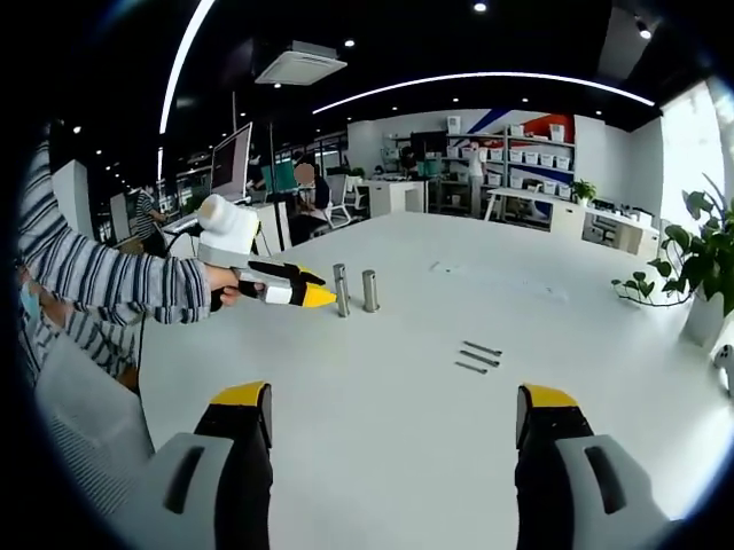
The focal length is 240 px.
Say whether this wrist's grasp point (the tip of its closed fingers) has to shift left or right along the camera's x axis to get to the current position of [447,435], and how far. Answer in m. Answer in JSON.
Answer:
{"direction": "right", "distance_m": 0.055}

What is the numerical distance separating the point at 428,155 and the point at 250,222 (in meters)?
4.409

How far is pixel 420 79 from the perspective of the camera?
3.187m

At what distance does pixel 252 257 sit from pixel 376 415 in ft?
0.807

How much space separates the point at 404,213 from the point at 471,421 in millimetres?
1061

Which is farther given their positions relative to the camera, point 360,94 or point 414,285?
point 360,94

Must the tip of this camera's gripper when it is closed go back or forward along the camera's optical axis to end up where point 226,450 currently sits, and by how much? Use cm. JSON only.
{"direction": "back", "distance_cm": 7.4}

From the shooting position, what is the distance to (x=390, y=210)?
11.565 feet

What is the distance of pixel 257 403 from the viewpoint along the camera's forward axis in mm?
83

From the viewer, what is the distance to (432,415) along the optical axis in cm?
20.5

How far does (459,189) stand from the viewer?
5.090 m

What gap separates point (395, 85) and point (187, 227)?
4.638m

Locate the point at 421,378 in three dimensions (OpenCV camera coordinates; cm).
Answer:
(4.3, 10.8, 25.0)

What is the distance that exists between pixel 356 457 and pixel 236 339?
25.4 cm

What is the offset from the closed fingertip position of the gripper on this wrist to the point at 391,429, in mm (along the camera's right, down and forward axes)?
(5, 75, 69)

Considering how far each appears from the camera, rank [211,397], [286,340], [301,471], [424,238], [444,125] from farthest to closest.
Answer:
1. [444,125]
2. [424,238]
3. [286,340]
4. [211,397]
5. [301,471]

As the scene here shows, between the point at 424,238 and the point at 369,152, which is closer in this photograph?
the point at 424,238

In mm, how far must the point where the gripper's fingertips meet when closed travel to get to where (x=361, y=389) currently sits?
130

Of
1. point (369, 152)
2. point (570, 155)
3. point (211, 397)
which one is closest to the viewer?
point (211, 397)

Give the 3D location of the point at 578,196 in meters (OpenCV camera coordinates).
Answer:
(2.489, -1.073, 2.188)

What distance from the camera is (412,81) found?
327.9cm

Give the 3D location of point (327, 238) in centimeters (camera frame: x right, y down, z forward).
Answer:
(-18.0, -13.8, 77.7)

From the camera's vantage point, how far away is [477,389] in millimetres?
228

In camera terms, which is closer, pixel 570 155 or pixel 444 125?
pixel 570 155

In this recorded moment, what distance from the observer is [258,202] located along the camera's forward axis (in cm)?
220.1

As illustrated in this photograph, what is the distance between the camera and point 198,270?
0.204 metres

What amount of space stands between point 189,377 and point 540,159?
558.5cm
